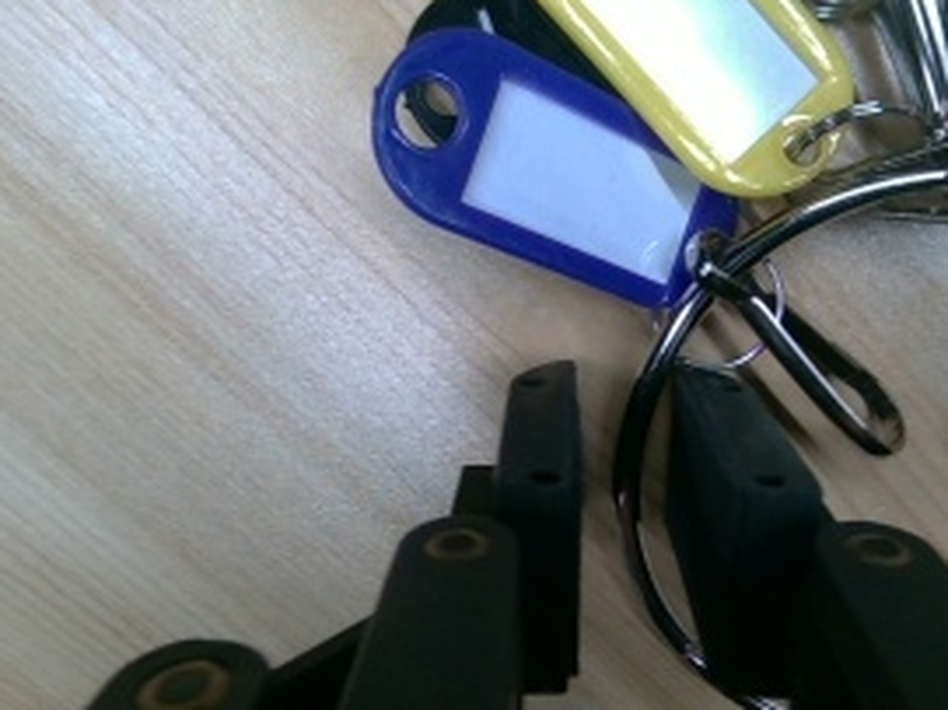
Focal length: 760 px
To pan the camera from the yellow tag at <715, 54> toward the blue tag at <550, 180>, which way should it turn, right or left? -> left
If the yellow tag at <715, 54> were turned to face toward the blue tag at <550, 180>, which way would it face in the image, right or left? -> left
